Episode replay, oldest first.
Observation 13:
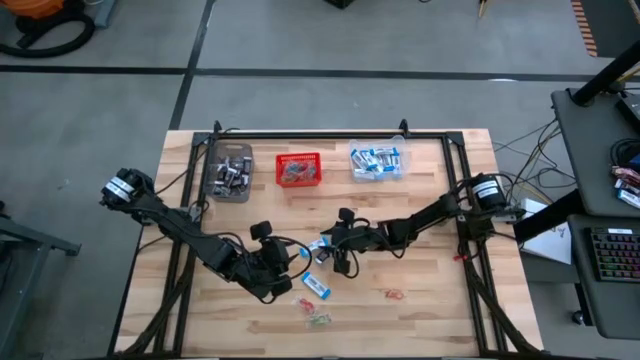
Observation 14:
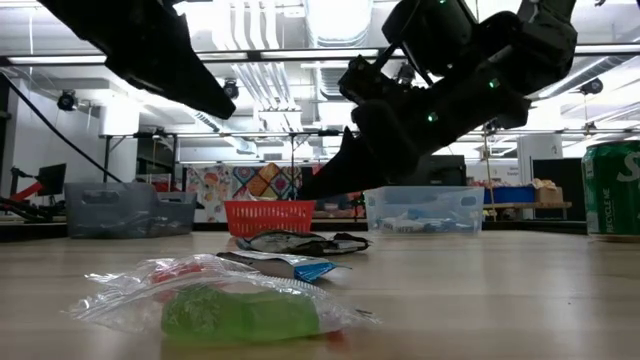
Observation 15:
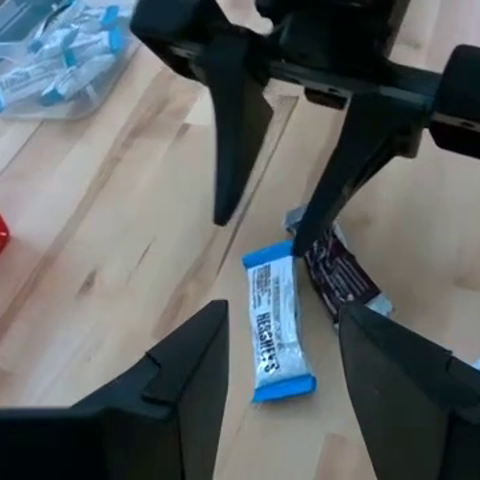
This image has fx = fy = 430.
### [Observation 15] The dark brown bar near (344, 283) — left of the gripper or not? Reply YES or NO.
NO

